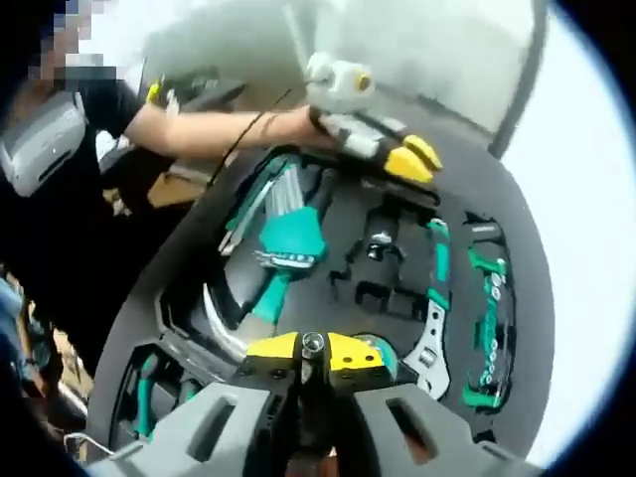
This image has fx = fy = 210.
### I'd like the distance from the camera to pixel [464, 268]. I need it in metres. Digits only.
0.185

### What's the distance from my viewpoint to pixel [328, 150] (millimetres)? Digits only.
277

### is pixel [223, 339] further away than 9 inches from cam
No.

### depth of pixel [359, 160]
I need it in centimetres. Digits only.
26.8

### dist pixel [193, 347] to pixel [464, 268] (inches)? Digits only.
10.5

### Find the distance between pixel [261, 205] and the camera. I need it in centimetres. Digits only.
20.8

